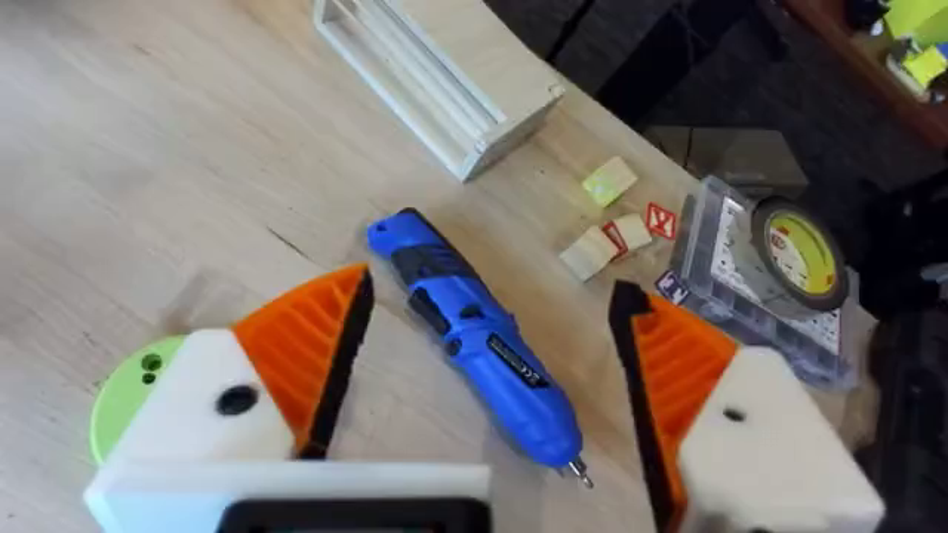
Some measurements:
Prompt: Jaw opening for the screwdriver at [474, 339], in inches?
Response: To fit around the screwdriver at [474, 339], the fingers should spread 1.9 in.

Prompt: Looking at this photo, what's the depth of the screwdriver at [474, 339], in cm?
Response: The screwdriver at [474, 339] sits 35.0 cm from the camera.

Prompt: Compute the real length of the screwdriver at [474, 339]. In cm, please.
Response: From one end to the other, the screwdriver at [474, 339] is roughly 23.0 cm.

